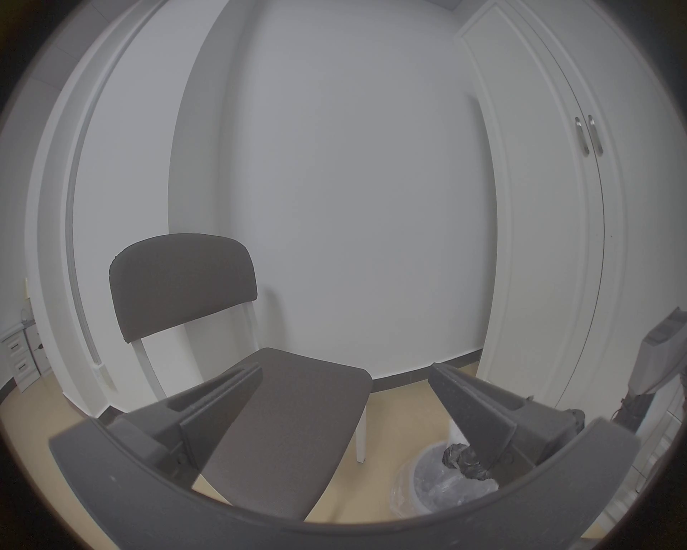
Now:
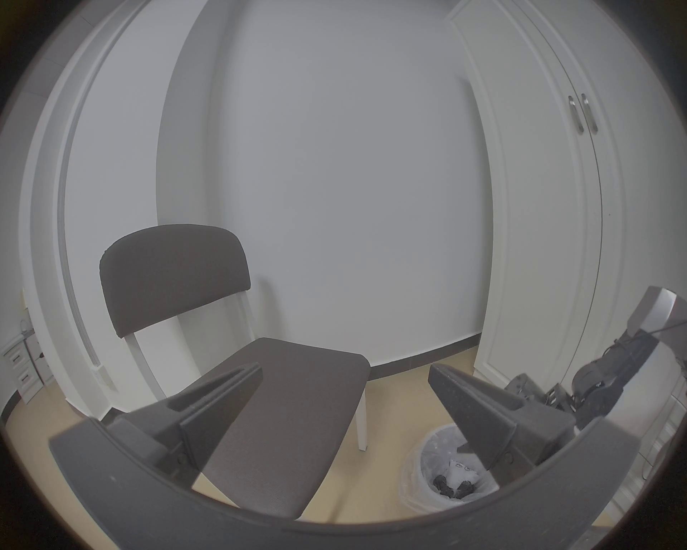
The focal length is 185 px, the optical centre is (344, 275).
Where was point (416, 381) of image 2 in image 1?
[416, 396]
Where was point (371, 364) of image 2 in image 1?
[373, 377]
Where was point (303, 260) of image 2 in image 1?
[309, 272]
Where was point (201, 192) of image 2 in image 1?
[212, 201]
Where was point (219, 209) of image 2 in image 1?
[228, 219]
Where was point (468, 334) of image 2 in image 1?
[469, 349]
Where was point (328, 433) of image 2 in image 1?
[330, 444]
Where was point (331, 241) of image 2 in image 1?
[337, 255]
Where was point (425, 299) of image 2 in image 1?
[428, 314]
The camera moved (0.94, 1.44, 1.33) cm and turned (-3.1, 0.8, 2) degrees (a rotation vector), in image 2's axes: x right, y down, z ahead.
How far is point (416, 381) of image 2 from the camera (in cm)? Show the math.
In image 1: (416, 396)
Lens distortion: too large to triangulate
Depth: about 81.7 cm
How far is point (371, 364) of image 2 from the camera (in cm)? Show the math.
In image 1: (373, 377)
Lens distortion: too large to triangulate
Depth: about 85.1 cm
